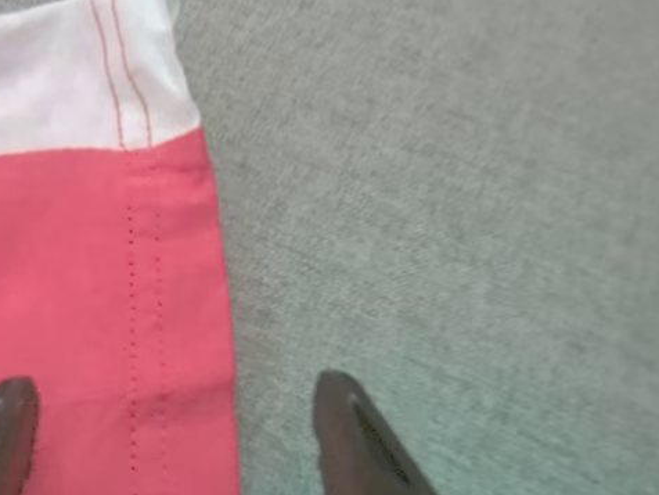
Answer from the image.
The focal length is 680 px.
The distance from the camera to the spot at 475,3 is 0.188 meters.
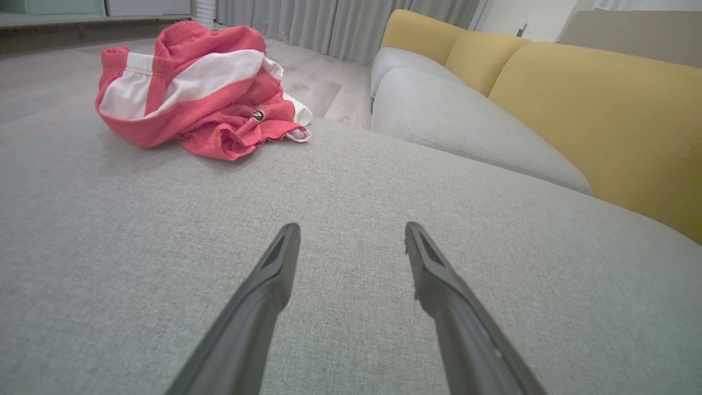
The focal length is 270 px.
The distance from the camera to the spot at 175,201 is 0.210 meters.
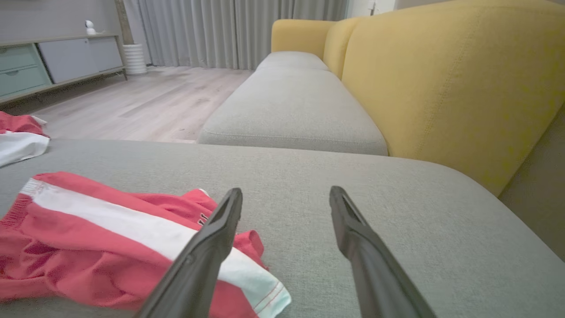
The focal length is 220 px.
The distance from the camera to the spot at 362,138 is 0.603 meters.
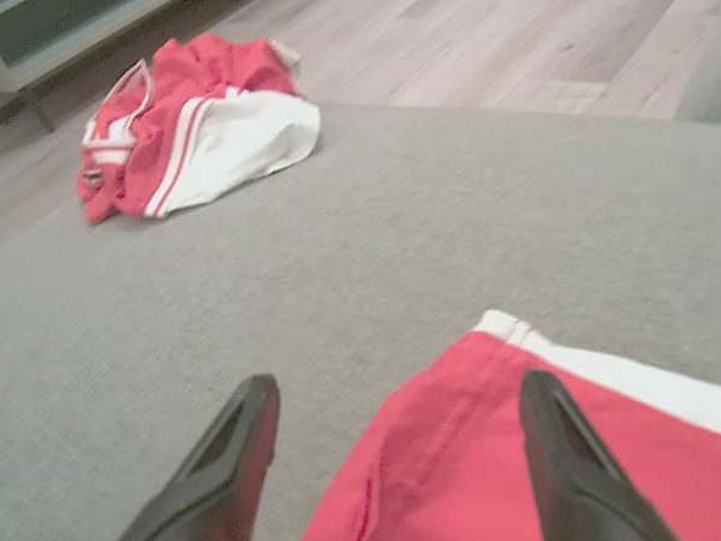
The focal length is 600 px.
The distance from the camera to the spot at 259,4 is 2.305 meters.
